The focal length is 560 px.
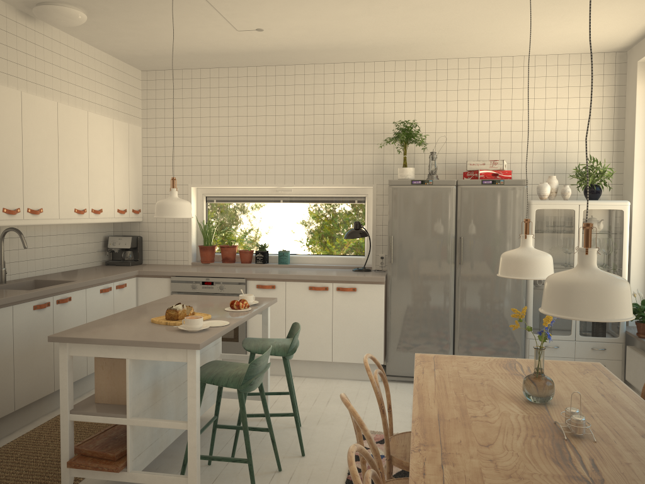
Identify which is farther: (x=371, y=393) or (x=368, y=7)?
(x=371, y=393)

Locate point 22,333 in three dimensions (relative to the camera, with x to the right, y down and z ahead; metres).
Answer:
(-1.99, 0.64, 3.71)

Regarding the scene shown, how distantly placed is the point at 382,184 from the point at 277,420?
241cm

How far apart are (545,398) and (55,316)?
3.38 meters

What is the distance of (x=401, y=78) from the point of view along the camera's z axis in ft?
17.1

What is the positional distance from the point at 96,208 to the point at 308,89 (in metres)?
2.25

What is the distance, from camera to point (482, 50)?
192 inches

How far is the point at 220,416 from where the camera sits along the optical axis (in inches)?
159

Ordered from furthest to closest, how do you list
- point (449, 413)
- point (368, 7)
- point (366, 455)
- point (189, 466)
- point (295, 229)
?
point (295, 229), point (368, 7), point (189, 466), point (449, 413), point (366, 455)

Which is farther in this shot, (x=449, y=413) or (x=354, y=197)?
(x=354, y=197)

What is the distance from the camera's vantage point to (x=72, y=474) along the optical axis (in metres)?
2.81

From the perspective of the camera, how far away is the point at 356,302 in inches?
190

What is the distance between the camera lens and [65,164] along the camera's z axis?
4478 mm

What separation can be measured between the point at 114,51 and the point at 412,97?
8.99ft

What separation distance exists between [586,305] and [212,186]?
4.62 m

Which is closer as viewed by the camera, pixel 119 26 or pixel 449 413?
pixel 449 413

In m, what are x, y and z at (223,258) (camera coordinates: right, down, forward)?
(-0.99, 0.21, 5.61)

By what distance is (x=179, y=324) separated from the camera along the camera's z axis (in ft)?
9.87

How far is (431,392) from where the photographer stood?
2263 mm

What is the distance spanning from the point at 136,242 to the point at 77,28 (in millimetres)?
2093

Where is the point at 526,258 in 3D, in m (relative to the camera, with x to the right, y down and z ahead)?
(0.81, 0.08, 2.22)

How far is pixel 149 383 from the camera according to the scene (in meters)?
2.95

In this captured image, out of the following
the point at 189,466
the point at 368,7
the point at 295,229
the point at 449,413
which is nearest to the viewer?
the point at 449,413
